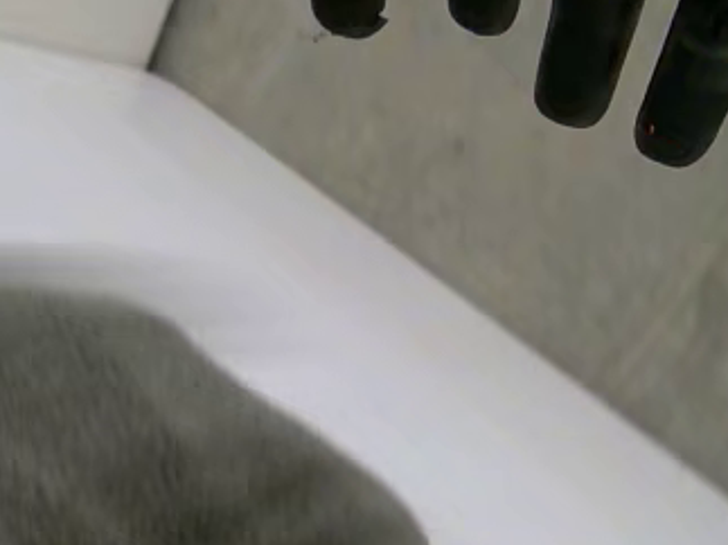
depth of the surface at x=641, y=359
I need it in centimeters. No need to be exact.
66 centimeters
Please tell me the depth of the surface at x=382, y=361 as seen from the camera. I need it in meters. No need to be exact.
0.55 meters
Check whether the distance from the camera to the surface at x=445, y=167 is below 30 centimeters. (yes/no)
No
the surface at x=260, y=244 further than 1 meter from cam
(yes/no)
No
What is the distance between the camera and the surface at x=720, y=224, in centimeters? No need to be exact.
63 centimeters
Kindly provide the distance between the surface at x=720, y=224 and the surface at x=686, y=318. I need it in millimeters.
70 millimeters
